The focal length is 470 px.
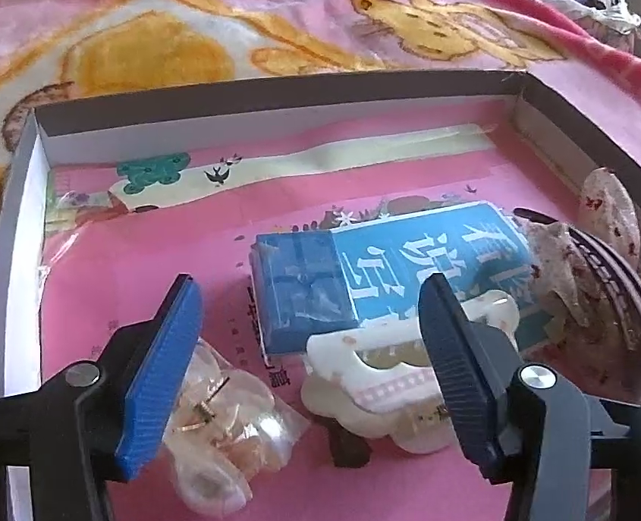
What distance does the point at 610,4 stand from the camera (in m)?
1.075

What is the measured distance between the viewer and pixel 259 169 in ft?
0.747

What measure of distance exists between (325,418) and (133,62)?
26.8 centimetres

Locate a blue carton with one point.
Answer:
(346, 280)

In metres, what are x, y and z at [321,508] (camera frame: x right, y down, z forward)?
(0.001, 0.078, 0.132)

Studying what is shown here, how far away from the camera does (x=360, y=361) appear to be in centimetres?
13.8

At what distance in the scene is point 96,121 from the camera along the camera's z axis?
0.200 metres

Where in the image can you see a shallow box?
(20,221)

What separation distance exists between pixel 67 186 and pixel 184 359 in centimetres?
14.4

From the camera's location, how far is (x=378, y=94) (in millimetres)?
251

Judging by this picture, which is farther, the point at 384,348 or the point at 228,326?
the point at 228,326

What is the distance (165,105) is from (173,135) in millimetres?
17

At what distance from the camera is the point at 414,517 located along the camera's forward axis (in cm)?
13.3

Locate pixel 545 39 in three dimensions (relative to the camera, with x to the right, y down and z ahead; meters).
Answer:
(0.250, -0.231, 0.427)

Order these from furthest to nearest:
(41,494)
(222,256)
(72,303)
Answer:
(222,256) → (72,303) → (41,494)

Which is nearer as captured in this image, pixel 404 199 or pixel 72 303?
pixel 72 303

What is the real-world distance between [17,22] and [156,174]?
10.19 inches

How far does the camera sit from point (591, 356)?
0.161 metres

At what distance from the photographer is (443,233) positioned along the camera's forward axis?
0.698 feet
